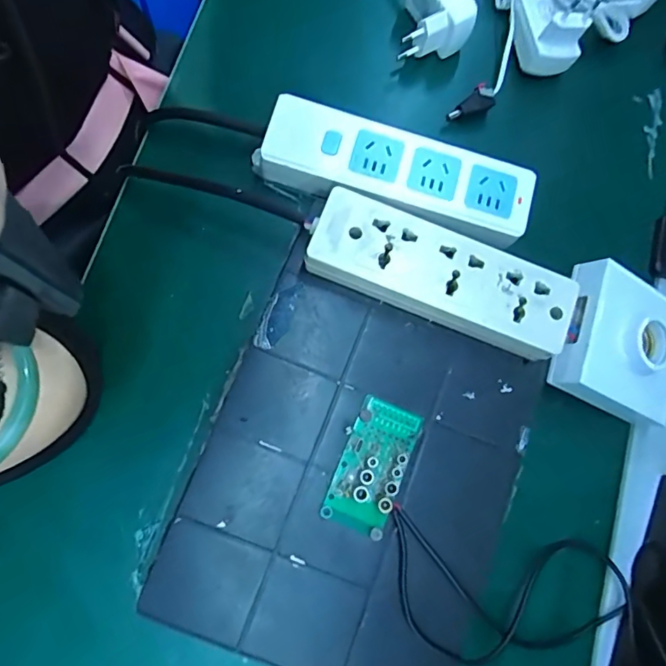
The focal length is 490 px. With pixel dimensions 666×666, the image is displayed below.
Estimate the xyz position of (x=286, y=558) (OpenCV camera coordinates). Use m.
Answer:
(-0.028, 0.135, 0.294)

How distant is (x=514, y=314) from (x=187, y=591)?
0.257 meters

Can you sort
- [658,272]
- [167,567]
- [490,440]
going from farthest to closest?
[658,272] → [490,440] → [167,567]

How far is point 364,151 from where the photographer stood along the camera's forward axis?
34.4 cm

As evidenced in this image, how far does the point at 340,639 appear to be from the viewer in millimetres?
288

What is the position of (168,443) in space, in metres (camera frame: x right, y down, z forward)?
(-0.111, 0.074, 0.330)

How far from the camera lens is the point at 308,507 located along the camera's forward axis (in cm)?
30.1

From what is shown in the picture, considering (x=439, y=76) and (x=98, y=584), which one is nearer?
(x=98, y=584)

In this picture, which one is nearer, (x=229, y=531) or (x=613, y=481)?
(x=229, y=531)

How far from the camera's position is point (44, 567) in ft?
0.987

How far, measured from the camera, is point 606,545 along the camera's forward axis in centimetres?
33.4

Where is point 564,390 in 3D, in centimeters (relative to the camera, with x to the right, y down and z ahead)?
(15.6, 3.9, 33.1)

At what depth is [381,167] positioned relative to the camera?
342 mm

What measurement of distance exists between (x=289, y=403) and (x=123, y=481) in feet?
0.400

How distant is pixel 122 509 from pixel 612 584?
325 mm

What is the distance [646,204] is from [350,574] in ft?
1.215

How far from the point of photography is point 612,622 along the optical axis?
12.90 inches

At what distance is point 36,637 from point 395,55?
0.481 meters

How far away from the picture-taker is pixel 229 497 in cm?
29.9

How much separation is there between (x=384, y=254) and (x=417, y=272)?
0.077ft

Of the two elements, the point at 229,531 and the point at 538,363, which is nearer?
the point at 229,531

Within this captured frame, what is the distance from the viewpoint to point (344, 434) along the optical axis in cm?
31.1

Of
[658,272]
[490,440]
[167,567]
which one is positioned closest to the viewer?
[167,567]
